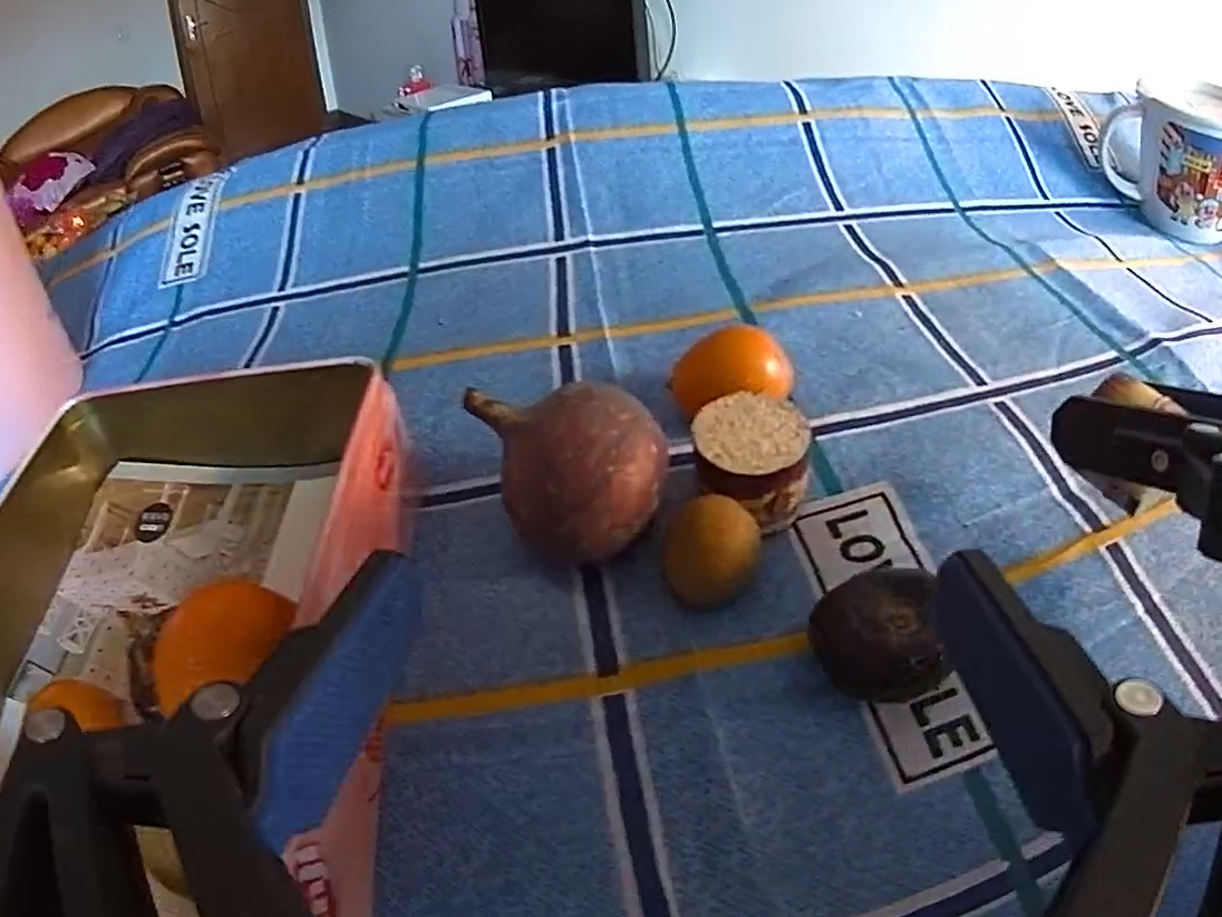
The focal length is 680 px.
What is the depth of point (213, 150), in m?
2.559
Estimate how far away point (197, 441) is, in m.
0.209
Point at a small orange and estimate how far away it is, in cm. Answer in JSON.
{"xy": [736, 358], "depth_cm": 22.2}
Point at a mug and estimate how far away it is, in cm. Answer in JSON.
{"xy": [1194, 167], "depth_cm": 32.9}
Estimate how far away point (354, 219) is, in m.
0.346
